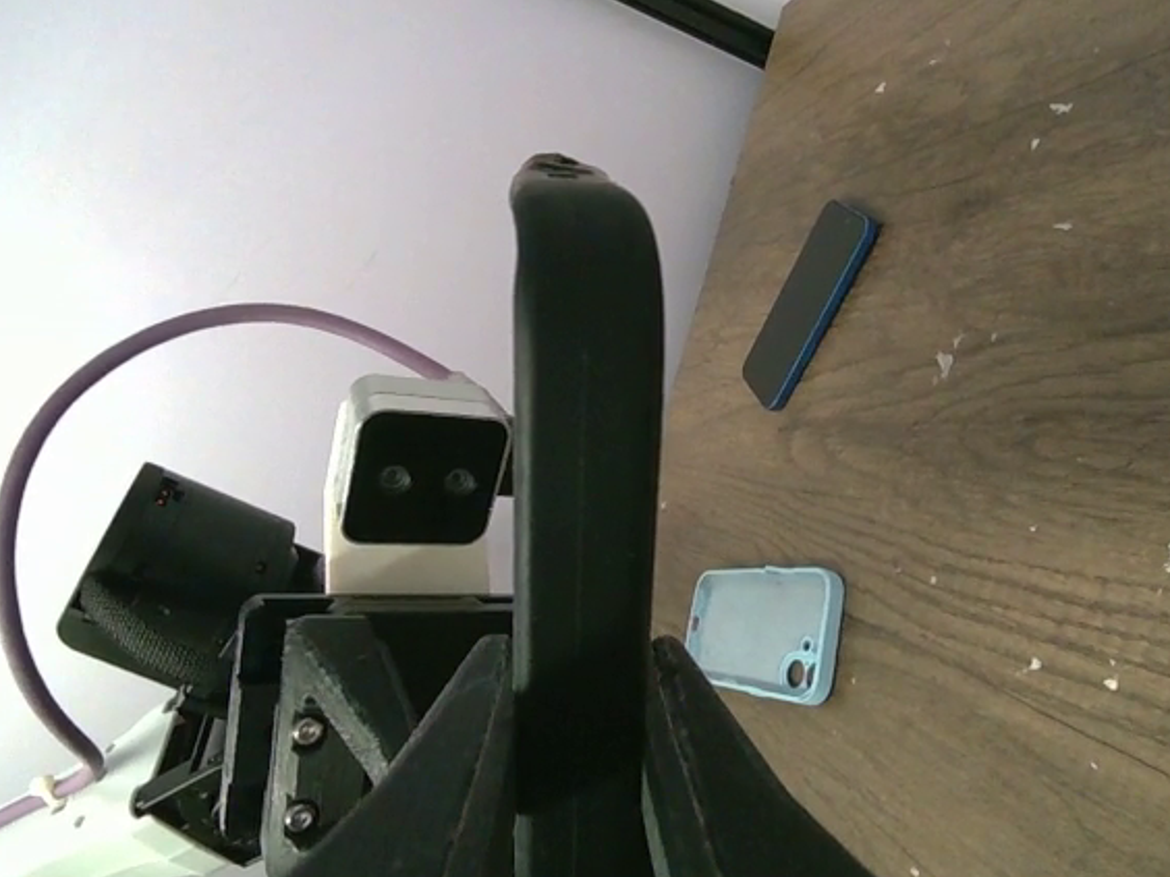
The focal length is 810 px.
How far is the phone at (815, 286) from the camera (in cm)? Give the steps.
True span: about 14.5 cm
Endpoints: (757, 396), (856, 211)
Span in the image = sqrt((856 - 757)^2 + (396 - 211)^2) = 210 px
Distance from the camera = focal length * true span / span in the image = 810 * 14.5 / 210 = 55.9 cm
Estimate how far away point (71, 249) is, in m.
0.68
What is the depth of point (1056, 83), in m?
0.41
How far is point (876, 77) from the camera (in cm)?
58.5
